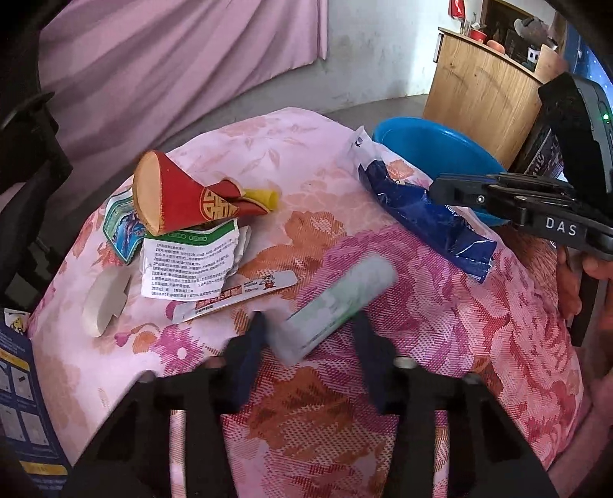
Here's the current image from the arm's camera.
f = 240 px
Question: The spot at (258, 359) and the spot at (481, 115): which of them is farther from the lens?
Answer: The farther one is the spot at (481, 115).

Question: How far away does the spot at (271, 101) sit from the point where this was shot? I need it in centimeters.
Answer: Estimated at 102.4 cm.

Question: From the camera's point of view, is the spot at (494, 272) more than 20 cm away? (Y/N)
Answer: N

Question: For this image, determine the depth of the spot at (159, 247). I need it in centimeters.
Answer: It's roughly 12.5 cm from the lens.

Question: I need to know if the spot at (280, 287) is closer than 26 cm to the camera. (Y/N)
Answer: Y

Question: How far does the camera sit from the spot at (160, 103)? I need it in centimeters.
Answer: Close to 61.5 cm.

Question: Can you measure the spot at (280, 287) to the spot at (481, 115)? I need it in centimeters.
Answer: I'd say 90.0 cm.

